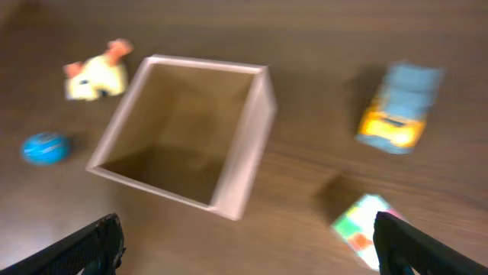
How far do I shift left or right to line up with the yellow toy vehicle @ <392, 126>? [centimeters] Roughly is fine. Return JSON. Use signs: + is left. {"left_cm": -18}
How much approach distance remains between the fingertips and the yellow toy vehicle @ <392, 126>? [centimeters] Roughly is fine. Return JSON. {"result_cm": 21}
